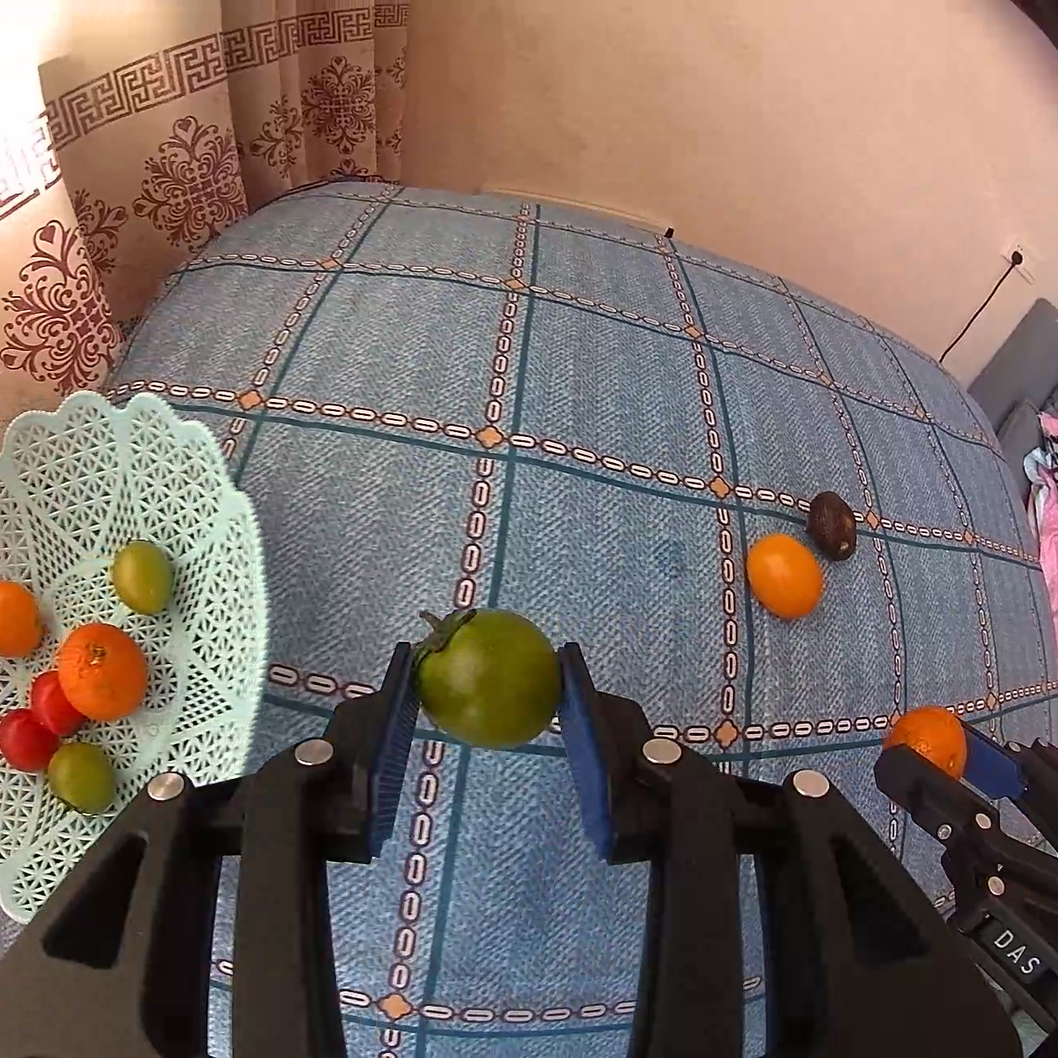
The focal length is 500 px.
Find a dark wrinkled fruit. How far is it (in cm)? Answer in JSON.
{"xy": [830, 523], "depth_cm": 22.3}
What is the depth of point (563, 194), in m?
0.856
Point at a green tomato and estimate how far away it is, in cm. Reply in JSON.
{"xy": [487, 666], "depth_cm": 10.3}
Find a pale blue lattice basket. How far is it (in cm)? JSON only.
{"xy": [84, 479], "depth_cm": 18.1}
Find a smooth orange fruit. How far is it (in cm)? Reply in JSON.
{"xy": [784, 574], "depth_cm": 20.3}
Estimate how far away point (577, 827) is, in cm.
16.9
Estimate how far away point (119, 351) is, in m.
0.257
